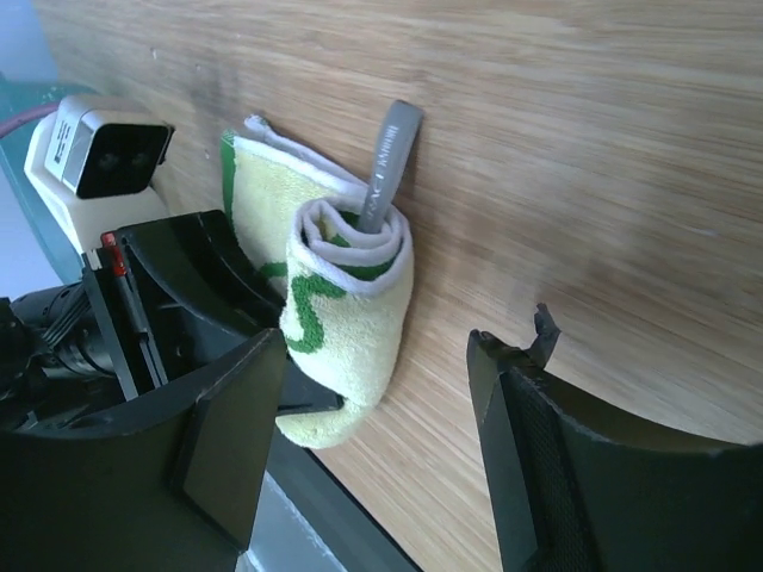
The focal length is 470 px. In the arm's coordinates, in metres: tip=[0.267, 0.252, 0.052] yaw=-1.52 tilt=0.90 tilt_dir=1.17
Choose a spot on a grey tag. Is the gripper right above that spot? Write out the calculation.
Grey tag: at (403, 118)
Going straight down, the gripper lands at: (459, 297)
Offset right in the image ≈ -0.026 m
Offset up in the image ≈ 0.061 m
Image right, in the arm's axes = (cos(yaw), sin(yaw)) = (cos(-1.52), sin(-1.52)) = (0.051, -0.999)
Image up, in the arm's axes = (-sin(yaw), cos(yaw)) = (0.999, 0.051)
Move = offset right × image right + offset up × image up = -0.026 × (0.051, -0.999) + 0.061 × (0.999, 0.051) = (0.060, 0.029) m
Goal = tip + move = (0.267, 0.252) + (0.060, 0.029) = (0.327, 0.281) m
Length of the move = √(0.060² + 0.029²) = 0.067 m
Lined up (within 0.02 m)? 0.067 ≥ 0.02, so no
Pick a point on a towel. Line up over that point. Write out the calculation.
Towel: at (342, 279)
Going straight down, the gripper lands at: (459, 297)
Offset right in the image ≈ -0.017 m
Offset up in the image ≈ 0.015 m
Image right, in the arm's axes = (cos(yaw), sin(yaw)) = (cos(-1.52), sin(-1.52)) = (0.051, -0.999)
Image up, in the arm's axes = (-sin(yaw), cos(yaw)) = (0.999, 0.051)
Move = offset right × image right + offset up × image up = -0.017 × (0.051, -0.999) + 0.015 × (0.999, 0.051) = (0.014, 0.018) m
Goal = tip + move = (0.267, 0.252) + (0.014, 0.018) = (0.281, 0.270) m
Length of the move = √(0.014² + 0.018²) = 0.023 m
Lined up already (within 0.02 m)? 0.023 ≥ 0.02, so no
